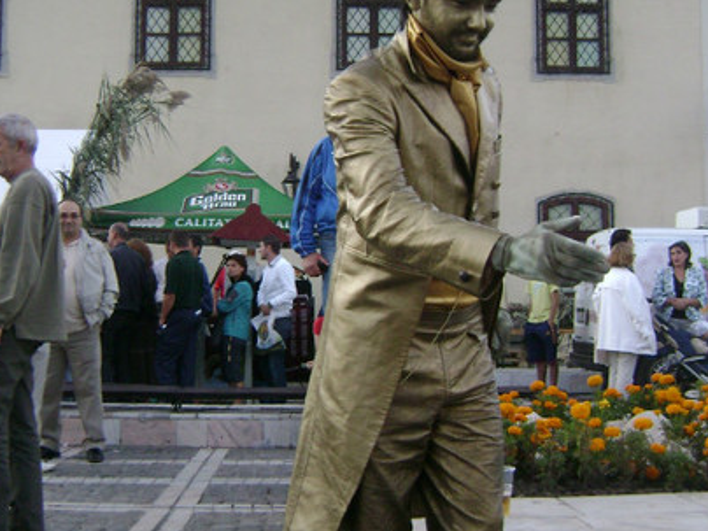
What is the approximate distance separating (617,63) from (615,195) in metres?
2.43

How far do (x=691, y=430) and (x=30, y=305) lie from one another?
327cm

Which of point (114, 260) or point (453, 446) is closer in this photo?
point (453, 446)

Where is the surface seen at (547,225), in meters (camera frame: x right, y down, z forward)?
(0.39, -0.08, 2.38)

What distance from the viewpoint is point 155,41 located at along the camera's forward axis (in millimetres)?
21491

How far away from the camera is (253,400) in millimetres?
10369

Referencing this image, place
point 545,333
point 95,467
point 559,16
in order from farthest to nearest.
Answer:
1. point 559,16
2. point 545,333
3. point 95,467

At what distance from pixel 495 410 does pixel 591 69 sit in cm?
1946

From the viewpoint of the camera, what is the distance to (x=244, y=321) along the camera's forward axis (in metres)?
12.2

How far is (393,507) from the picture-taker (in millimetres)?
2877

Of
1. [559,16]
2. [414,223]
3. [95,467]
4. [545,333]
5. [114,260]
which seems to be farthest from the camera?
[559,16]

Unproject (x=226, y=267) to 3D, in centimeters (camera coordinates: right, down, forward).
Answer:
(-134, 2, 1267)

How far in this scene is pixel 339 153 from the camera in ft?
9.19

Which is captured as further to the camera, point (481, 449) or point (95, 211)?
point (95, 211)

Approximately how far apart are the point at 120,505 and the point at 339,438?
14.3 feet

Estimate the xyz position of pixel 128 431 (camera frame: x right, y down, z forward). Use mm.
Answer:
(-1803, 1333, 9735)

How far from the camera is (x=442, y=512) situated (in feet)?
9.46

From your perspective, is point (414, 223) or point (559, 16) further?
point (559, 16)

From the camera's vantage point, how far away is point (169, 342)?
11.8 metres

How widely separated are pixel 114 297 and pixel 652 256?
8093mm

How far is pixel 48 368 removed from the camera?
886 cm

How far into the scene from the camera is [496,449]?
288 centimetres

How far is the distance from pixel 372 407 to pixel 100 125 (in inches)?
557
